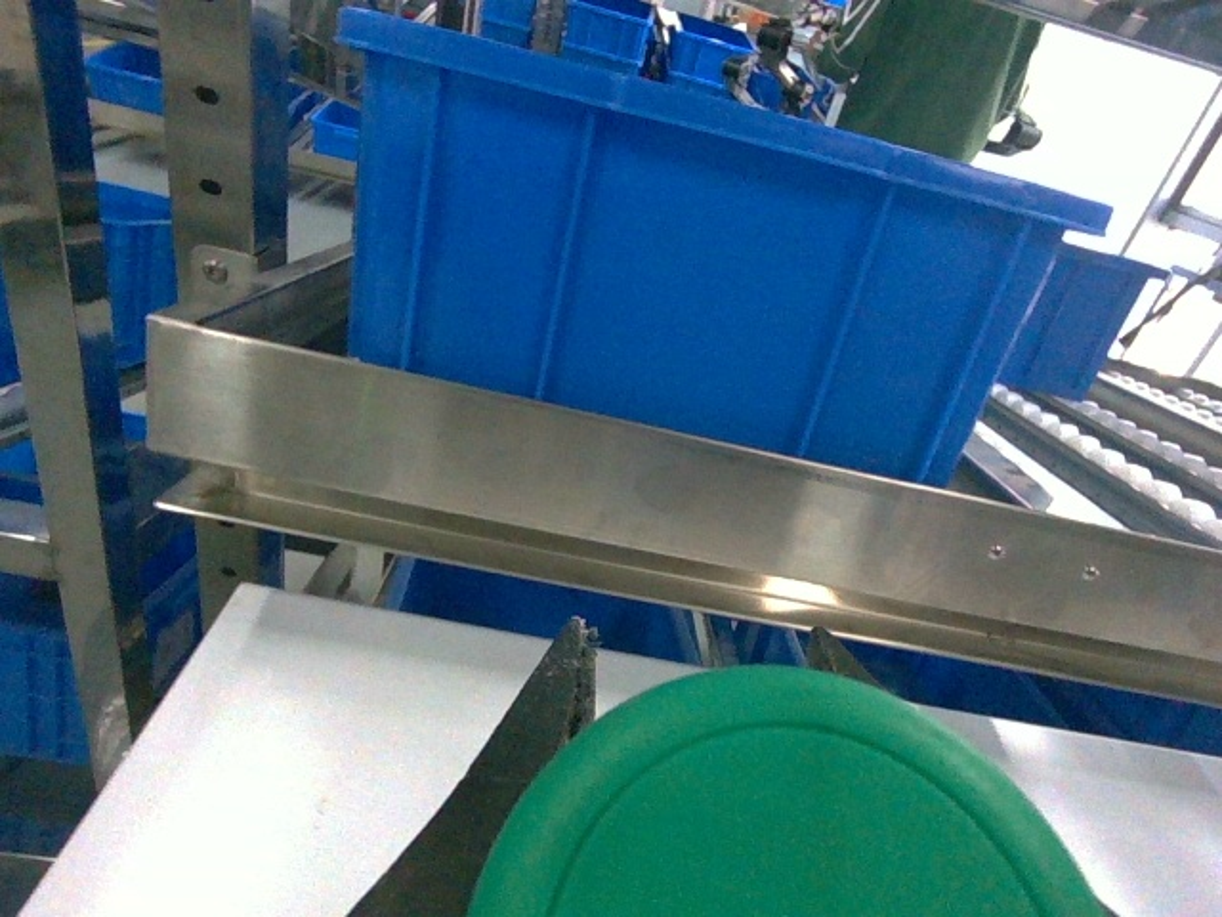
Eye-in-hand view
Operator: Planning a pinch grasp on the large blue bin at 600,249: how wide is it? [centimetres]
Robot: ~14.9 cm
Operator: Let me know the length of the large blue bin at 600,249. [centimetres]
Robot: ~32.1 cm
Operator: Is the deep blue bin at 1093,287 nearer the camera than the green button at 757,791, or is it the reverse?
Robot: The green button
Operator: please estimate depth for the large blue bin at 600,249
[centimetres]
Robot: ~35.1 cm
